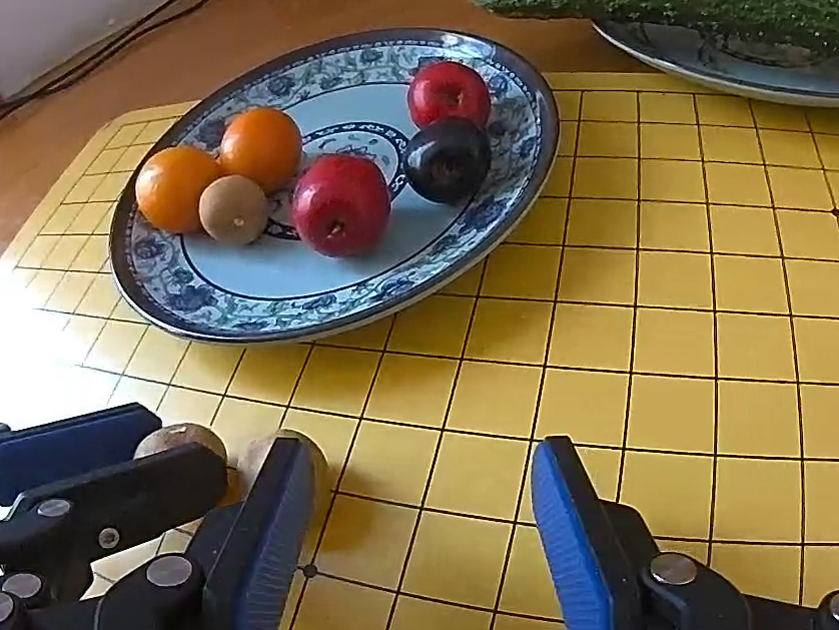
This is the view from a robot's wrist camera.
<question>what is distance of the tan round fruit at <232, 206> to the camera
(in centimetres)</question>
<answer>About 20.0 cm</answer>
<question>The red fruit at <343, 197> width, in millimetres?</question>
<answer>About 30 mm</answer>
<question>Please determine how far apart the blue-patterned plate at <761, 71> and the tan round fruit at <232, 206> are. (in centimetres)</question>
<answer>About 21.6 cm</answer>
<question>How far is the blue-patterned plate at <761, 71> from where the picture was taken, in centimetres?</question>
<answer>About 21.9 cm</answer>
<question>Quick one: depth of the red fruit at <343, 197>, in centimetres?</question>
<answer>About 18.0 cm</answer>
